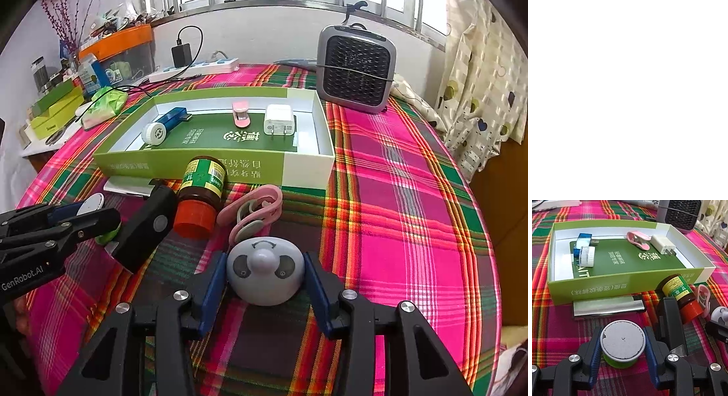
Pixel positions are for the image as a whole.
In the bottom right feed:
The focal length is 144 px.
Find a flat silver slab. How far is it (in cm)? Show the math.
Location: (608, 307)
Edge pixels: (573, 310), (642, 302)
Apparent span = sqrt((642 - 573)^2 + (310 - 302)^2) = 69 px
Physical span ≈ 7.3 cm
Depth = focal length * physical span / apparent span = 144 * 7.3 / 69 = 15.2 cm
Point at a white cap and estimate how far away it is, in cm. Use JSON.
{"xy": [587, 256], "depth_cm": 16.9}
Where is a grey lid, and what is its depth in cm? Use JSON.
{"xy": [622, 342], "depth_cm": 10.2}
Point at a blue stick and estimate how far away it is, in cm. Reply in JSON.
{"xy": [581, 242], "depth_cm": 20.1}
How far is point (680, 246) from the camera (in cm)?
26.7
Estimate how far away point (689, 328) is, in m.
0.157
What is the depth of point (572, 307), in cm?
14.0
